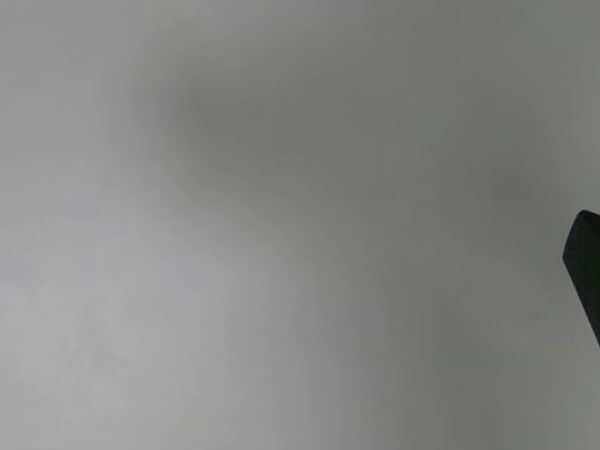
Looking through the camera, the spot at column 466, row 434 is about 28.8 centimeters away.
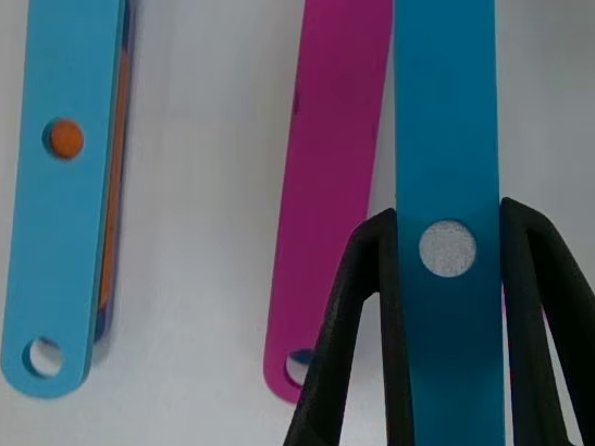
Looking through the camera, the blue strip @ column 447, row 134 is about 12.6 centimeters away.
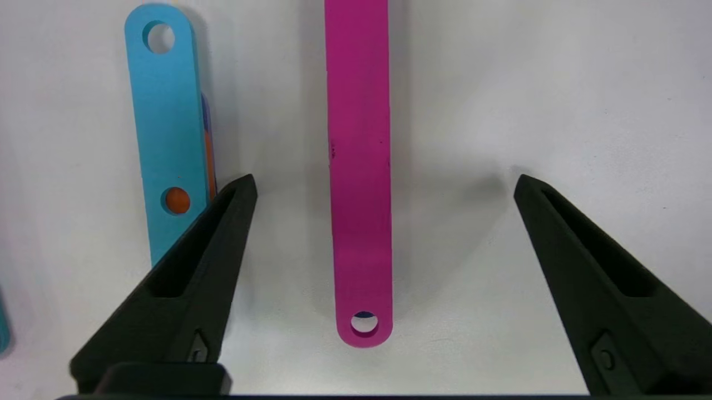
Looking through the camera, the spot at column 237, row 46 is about 12.2 centimeters away.
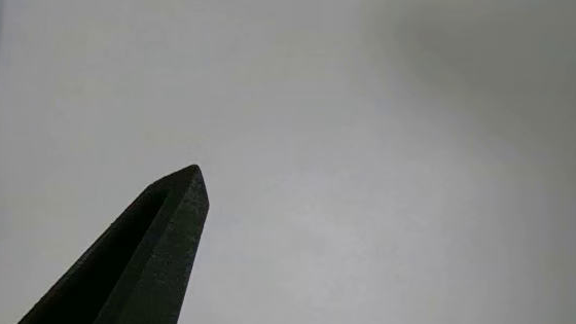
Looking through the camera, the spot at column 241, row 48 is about 28.8 centimeters away.
